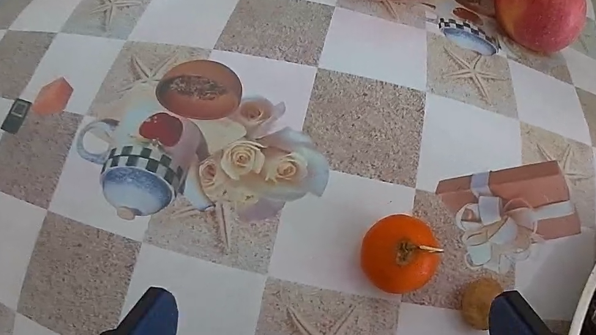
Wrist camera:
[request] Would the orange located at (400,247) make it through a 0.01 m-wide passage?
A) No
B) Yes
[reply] A)
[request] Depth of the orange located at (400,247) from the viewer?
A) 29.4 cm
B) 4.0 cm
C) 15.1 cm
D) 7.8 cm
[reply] C)
